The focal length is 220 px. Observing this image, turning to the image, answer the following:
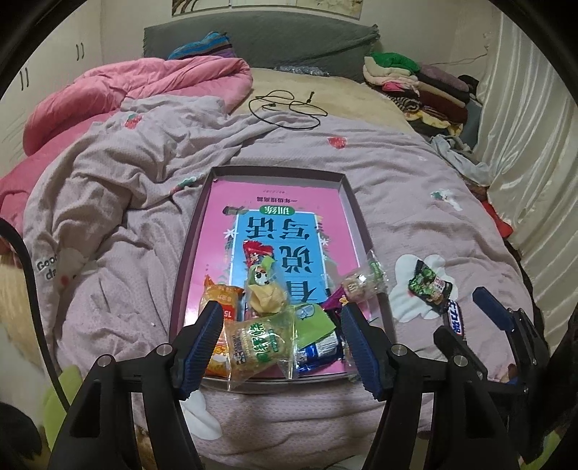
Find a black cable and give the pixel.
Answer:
[284, 108]

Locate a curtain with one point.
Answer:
(527, 125)

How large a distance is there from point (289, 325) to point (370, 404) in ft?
0.430

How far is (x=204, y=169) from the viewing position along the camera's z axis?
353 mm

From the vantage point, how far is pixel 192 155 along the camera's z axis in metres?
0.376

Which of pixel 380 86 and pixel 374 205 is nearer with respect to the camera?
pixel 374 205

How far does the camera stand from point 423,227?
1.075 feet

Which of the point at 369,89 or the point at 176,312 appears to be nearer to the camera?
the point at 176,312

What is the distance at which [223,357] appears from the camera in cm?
17.2

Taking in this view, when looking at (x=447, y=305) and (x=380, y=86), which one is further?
(x=380, y=86)

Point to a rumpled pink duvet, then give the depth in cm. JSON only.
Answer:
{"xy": [144, 86], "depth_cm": 54.3}

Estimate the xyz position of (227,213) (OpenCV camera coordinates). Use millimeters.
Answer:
(-83, -48, 314)

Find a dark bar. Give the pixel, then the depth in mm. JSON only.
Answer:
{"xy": [456, 320], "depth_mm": 227}

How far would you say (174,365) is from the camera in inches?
2.64

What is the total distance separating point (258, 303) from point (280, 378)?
2.99 inches

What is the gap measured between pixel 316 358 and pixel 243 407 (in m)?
0.086

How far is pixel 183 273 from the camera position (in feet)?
0.759

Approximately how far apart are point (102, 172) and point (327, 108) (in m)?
0.804

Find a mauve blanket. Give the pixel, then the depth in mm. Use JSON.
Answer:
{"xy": [408, 170], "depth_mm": 463}

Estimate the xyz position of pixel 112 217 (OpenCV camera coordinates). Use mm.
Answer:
(-265, -47, 266)

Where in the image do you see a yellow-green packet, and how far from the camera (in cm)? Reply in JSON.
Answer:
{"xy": [258, 341], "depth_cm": 16.5}

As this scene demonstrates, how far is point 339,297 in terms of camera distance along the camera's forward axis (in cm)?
21.8

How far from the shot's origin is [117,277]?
0.768ft
